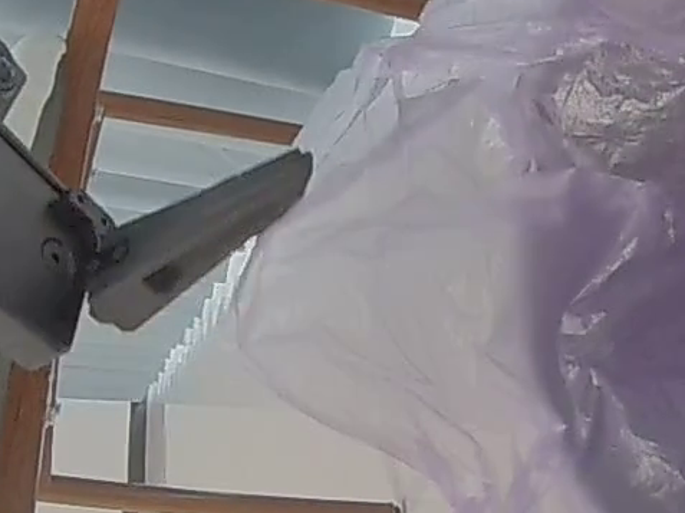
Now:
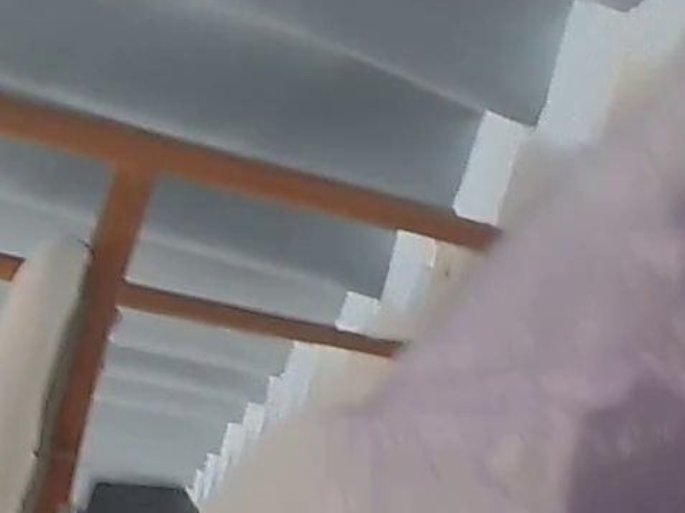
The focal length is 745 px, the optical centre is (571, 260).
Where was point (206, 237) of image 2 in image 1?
[195, 49]
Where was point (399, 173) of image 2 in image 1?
out of view
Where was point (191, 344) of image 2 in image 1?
[185, 159]
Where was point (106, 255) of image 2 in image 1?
[83, 44]
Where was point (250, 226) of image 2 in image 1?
[235, 31]
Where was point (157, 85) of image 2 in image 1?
out of view
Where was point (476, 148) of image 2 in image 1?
out of view
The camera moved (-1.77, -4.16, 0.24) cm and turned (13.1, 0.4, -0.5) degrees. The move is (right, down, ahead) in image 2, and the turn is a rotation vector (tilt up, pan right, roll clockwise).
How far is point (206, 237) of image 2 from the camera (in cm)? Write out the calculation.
Match in image 1: (195, 49)
Lens distortion: too large to triangulate
Depth ≈ 85.4 cm
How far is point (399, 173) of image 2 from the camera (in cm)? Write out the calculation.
Match in image 1: out of view, so can't triangulate
Depth ≈ 84.5 cm
